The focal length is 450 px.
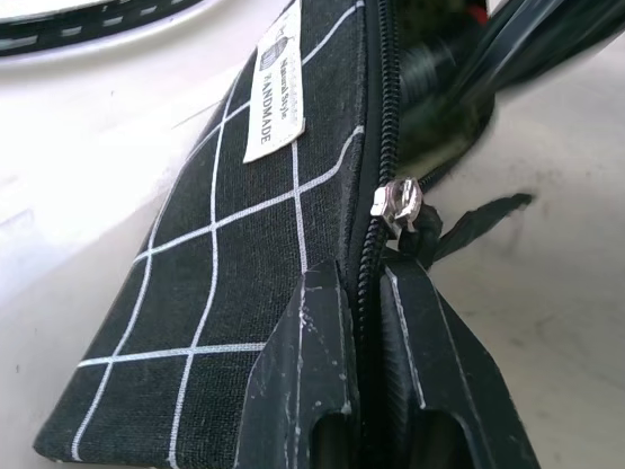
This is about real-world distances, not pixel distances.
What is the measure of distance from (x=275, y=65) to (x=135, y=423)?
0.12 metres

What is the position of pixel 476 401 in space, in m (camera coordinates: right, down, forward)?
(0.022, 0.022, 0.057)

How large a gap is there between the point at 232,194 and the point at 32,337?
93 mm

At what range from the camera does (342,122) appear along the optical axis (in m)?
0.11

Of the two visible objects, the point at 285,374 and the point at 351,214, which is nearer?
the point at 285,374

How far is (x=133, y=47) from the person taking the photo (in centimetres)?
31.4

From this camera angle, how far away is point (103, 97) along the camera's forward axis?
270mm

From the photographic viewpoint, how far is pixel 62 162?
22.6 centimetres

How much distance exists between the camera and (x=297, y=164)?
0.12 metres

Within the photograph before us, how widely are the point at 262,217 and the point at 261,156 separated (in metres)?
0.02

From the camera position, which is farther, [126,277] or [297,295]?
[126,277]

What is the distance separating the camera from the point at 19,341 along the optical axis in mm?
157

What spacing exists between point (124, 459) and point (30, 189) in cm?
15.0

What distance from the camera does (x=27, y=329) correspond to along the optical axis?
16.1 centimetres

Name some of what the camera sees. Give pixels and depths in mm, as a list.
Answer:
- flat black fabric grid pouch (237,270): 124 mm

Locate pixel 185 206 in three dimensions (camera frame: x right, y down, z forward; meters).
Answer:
(-0.047, -0.010, 0.165)

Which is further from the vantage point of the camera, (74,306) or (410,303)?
(74,306)

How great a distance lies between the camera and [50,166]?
223 millimetres
